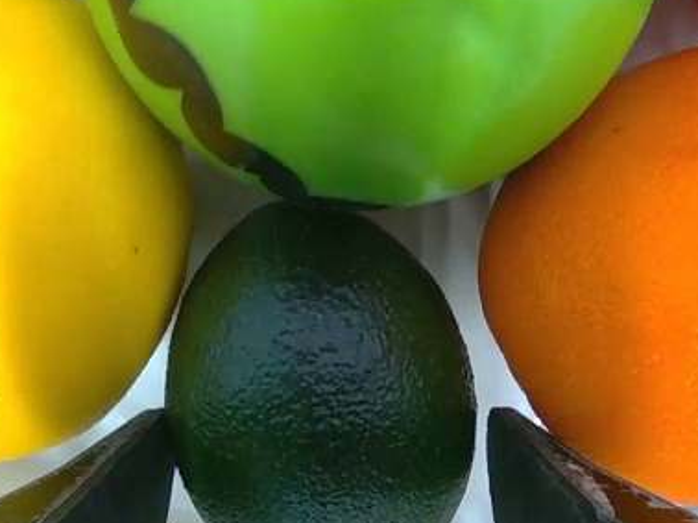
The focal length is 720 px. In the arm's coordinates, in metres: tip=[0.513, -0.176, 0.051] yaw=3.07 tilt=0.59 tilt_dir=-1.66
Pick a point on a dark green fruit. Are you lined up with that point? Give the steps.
Dark green fruit: pixel (320, 389)
Going straight down, the gripper lands at: (326, 421)
Offset right in the picture: about 0.000 m
Offset up in the picture: about 0.018 m
Picture right, in the arm's axes = (cos(yaw), sin(yaw)) = (cos(3.07), sin(3.07)) = (-0.997, 0.072)
Picture up, in the arm's axes = (-sin(yaw), cos(yaw)) = (-0.072, -0.997)
Move = offset right * picture right + offset up * picture up = 0.000 * (-0.997, 0.072) + 0.018 * (-0.072, -0.997) = (-0.001, -0.018) m
Goal = tip + move = (0.513, -0.176) + (-0.001, -0.018) = (0.512, -0.194) m
Length of the move = sqrt((-0.001)^2 + (-0.018)^2) = 0.018 m
Lined up (within 0.02 m)? 0.018 < 0.02, so yes
